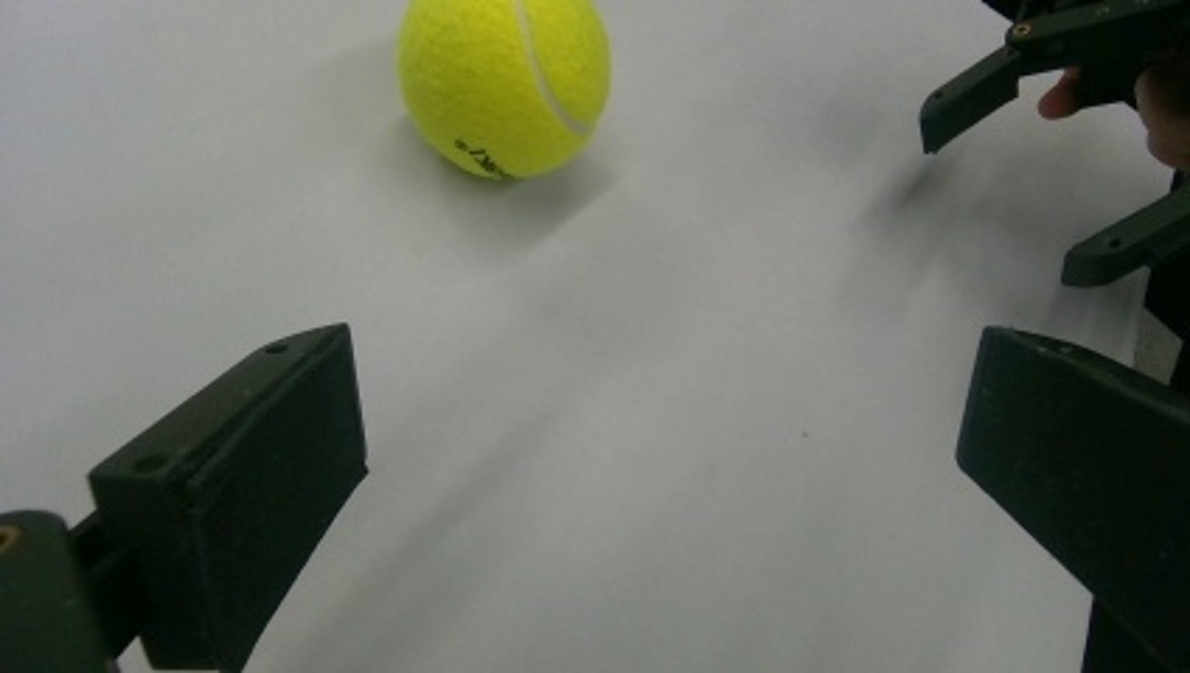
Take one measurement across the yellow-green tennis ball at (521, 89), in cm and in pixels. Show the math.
Physical size ≈ 5.9 cm
Endpoints: (405, 89), (607, 89)
Size in pixels = 607 − 405 = 202 px
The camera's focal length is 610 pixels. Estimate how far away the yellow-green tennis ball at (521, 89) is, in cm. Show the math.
Depth = focal length × physical size ÷ size in pixels = 610 × 5.9 ÷ 202 = 17.8 cm
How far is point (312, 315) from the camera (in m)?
0.176
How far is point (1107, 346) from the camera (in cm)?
27.4
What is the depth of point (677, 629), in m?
0.166
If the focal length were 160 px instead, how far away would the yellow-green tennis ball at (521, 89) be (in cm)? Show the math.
Depth = focal length × physical size ÷ size in pixels = 160 × 5.9 ÷ 202 = 4.7 cm
